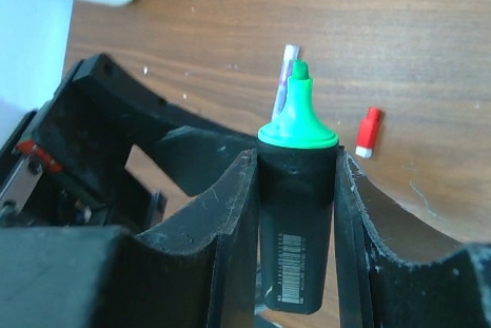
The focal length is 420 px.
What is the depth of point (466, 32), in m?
0.311
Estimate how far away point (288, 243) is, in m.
0.145
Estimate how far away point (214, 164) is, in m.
0.231
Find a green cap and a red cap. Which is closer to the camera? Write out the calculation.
Green cap: pixel (296, 128), depth ≈ 13.3 cm
Red cap: pixel (369, 128), depth ≈ 33.8 cm
Compare the depths: 13.3 < 33.8
Answer: green cap
